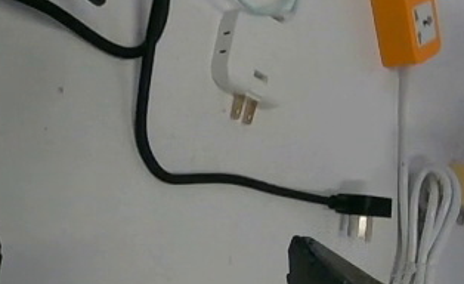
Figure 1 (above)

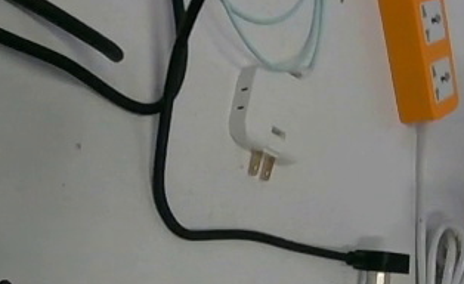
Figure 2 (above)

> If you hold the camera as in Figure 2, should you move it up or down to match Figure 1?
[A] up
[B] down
[B]
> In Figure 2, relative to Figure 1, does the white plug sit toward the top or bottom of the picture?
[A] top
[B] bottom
[B]
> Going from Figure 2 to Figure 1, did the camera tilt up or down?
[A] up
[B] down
[B]
